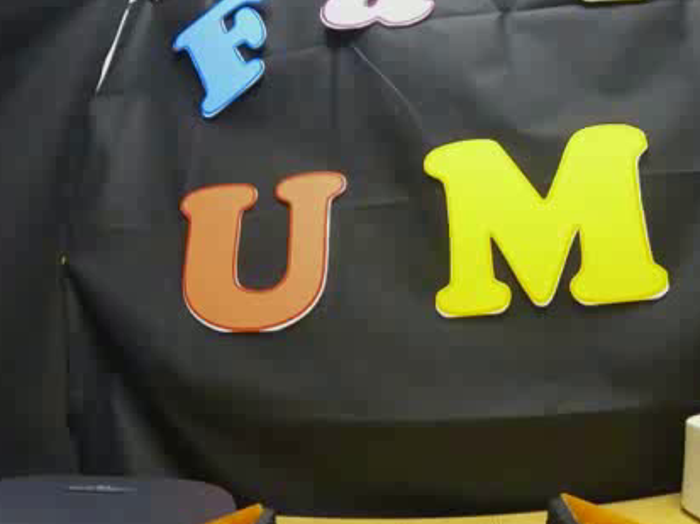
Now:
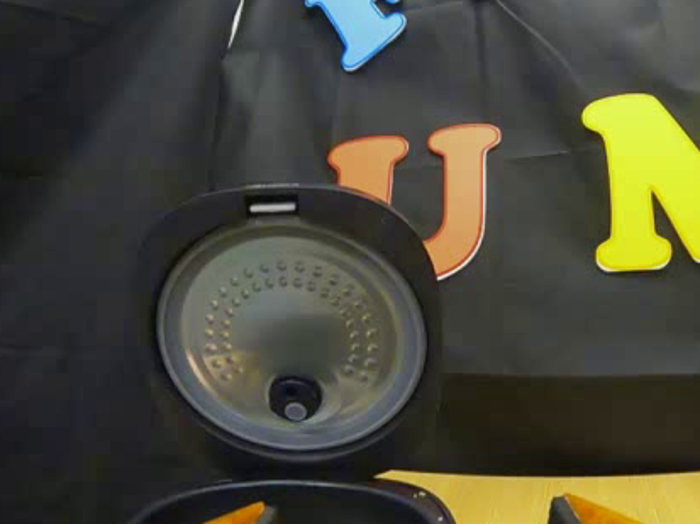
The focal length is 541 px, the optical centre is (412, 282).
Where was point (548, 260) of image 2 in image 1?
[387, 307]
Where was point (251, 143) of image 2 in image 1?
[110, 187]
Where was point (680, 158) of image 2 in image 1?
[520, 202]
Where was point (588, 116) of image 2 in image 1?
[430, 162]
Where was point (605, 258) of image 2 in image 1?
[445, 304]
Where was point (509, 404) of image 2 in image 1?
[350, 450]
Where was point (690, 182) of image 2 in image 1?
[529, 226]
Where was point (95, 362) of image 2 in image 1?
out of view
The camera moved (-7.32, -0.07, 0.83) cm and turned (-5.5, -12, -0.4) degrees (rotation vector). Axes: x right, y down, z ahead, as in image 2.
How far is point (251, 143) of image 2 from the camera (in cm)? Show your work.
In image 1: (110, 187)
Lens distortion: too large to triangulate
Estimated depth ≈ 106.5 cm
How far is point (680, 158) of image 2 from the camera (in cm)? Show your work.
In image 1: (520, 202)
Lens distortion: too large to triangulate
Estimated depth ≈ 68.2 cm
